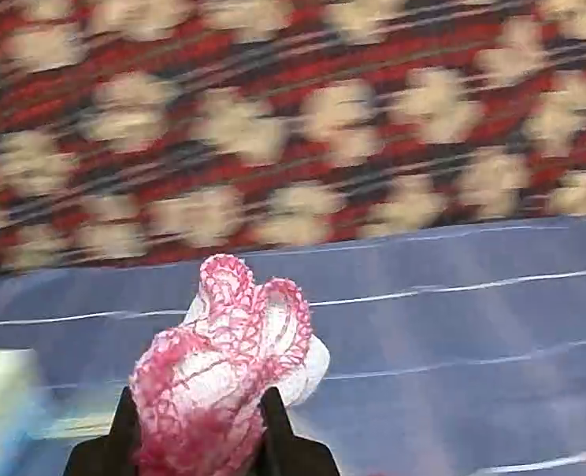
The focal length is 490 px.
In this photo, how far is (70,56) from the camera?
37.3 cm

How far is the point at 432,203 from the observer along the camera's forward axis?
0.467 metres

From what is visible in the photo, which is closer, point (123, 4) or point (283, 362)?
point (283, 362)

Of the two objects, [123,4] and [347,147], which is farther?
[347,147]

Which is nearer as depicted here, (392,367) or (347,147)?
(392,367)

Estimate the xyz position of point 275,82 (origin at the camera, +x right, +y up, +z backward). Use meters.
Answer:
(-0.012, 0.138, -0.415)

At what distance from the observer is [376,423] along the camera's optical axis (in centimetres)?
24.7

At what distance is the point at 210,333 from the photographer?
4.91 inches

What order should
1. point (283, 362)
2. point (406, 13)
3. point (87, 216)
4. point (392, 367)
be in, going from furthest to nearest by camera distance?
point (87, 216) > point (406, 13) > point (392, 367) > point (283, 362)

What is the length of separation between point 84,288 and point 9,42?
24.5 cm

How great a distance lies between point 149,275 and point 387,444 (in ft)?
0.938

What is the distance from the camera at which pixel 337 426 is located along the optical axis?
0.814 ft

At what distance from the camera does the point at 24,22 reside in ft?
1.151

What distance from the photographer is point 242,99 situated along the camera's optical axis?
0.418 meters

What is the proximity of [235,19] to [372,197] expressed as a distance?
0.207 metres

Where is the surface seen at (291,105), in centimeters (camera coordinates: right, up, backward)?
(0.1, 11.9, -42.6)

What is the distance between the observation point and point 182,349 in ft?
0.369

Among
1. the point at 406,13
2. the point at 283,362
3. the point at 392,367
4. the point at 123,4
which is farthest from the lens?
the point at 406,13

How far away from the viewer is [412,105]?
42.9 centimetres

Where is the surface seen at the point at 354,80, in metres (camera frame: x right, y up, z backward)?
(0.059, 0.141, -0.420)

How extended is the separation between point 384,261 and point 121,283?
24.0cm

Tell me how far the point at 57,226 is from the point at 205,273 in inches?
14.14

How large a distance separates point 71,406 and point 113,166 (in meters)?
0.252
